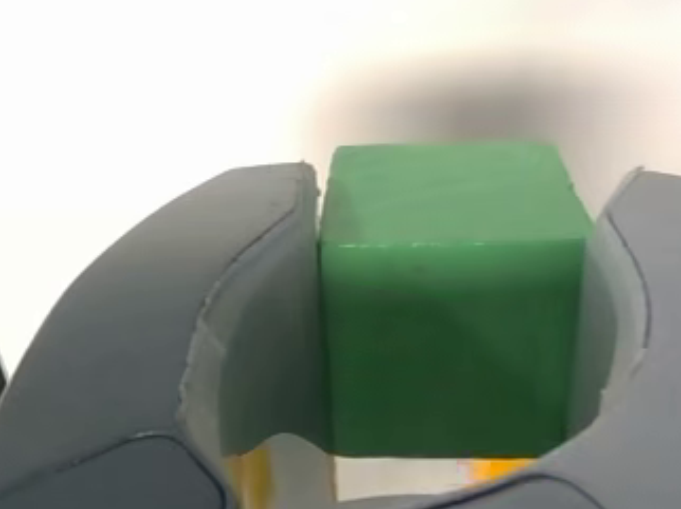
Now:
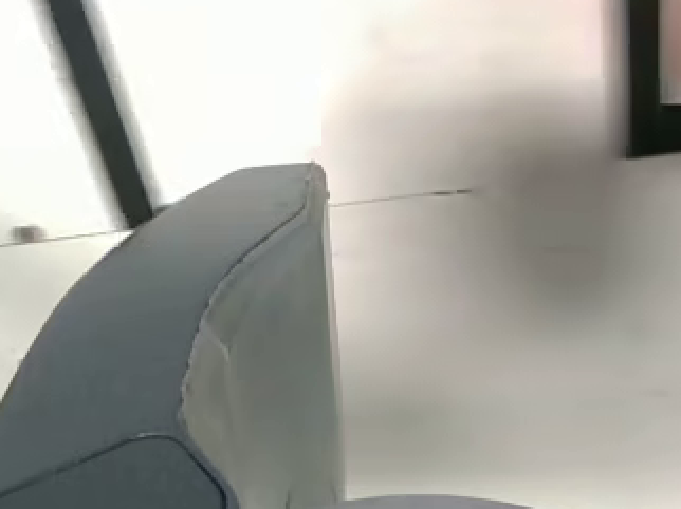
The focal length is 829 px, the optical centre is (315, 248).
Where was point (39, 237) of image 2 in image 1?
out of view
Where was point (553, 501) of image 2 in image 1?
out of view
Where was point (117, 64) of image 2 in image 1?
[6, 370]
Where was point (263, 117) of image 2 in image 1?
hidden
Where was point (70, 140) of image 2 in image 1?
out of view
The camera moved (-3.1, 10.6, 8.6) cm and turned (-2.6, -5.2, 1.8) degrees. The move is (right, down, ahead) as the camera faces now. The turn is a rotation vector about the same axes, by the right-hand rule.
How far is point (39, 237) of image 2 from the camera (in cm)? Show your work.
Same point in image 1: out of view, so can't triangulate
Depth ≈ 33.4 cm
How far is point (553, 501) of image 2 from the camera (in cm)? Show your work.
Same point in image 1: out of view, so can't triangulate
Depth ≈ 37.5 cm
